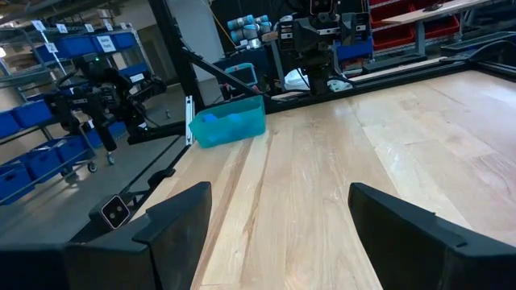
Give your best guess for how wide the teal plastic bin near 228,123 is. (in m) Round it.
Best guess: 0.2 meters.

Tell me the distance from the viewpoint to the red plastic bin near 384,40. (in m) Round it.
Somewhere near 3.8 meters.

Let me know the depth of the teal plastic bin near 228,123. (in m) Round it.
The depth is 0.6 meters.

